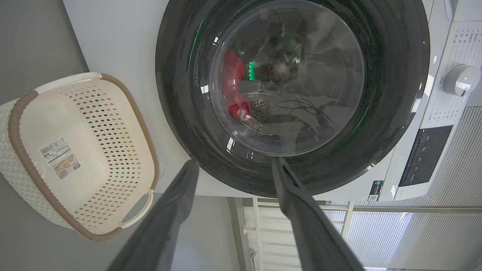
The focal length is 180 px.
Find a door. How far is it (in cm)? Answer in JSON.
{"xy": [180, 75], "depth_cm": 32.5}
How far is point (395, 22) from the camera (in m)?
0.250
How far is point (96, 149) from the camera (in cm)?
42.5
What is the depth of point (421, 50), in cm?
25.0
